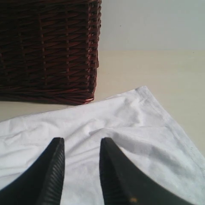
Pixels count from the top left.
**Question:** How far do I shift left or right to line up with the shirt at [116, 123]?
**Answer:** 68 mm to the right

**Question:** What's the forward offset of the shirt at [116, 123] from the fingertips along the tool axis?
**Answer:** around 241 mm

